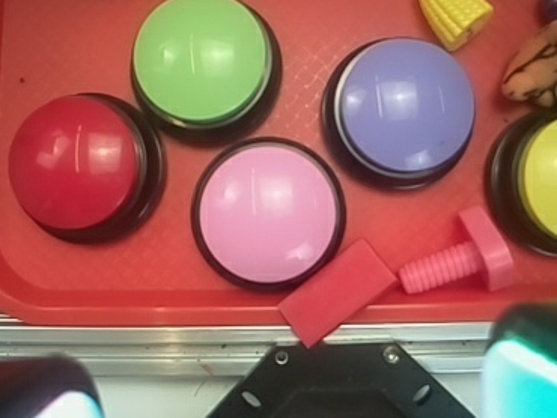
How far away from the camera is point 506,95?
27.4 centimetres

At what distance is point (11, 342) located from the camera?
11.39 inches

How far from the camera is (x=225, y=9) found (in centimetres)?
26.5

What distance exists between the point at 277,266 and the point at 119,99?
0.133 metres

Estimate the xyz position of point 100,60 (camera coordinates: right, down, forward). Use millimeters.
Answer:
(-108, -89, 298)

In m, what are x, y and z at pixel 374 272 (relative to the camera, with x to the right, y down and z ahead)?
(0.051, 0.034, 0.266)

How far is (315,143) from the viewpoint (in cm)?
29.1

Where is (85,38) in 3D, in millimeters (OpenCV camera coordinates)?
(-117, -103, 299)

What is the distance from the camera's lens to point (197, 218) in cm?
26.9

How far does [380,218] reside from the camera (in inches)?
11.36

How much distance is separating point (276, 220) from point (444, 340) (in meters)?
0.122

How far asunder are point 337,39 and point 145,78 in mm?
114

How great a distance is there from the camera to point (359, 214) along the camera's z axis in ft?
0.948

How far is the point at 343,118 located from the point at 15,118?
197mm

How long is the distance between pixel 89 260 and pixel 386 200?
0.582 feet

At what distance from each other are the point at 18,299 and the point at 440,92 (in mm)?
260

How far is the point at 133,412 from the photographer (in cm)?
28.6

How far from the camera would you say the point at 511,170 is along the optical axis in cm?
26.7
